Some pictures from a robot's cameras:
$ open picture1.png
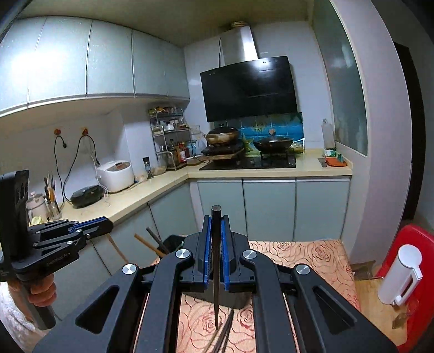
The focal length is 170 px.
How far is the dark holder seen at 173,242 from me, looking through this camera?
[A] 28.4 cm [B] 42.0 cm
[B]
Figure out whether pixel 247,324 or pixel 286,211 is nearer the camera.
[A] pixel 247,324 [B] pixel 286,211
[A]
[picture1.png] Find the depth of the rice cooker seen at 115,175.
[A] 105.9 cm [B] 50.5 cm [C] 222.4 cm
[A]
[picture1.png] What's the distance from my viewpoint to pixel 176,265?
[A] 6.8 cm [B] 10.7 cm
[A]
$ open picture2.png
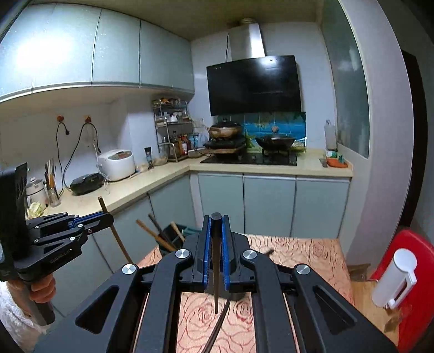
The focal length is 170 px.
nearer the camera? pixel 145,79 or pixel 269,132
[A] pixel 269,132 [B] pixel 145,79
[B]
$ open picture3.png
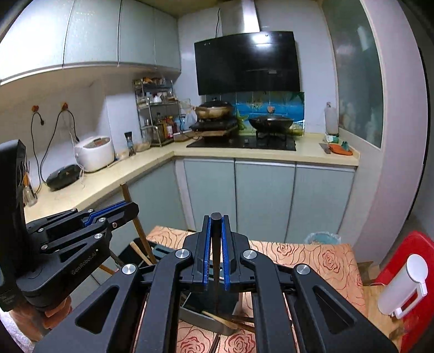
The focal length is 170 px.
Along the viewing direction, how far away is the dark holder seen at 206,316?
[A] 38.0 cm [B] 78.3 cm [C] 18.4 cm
[C]
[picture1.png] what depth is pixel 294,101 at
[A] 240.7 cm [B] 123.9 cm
[B]
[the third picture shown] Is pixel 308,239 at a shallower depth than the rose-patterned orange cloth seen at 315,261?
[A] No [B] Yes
[A]
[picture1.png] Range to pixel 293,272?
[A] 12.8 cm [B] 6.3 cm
[B]
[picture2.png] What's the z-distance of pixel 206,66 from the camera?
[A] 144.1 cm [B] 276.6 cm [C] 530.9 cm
[A]
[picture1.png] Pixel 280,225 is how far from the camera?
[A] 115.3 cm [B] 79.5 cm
[A]
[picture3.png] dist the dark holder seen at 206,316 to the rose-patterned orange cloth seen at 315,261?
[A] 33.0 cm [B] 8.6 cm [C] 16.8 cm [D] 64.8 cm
[A]
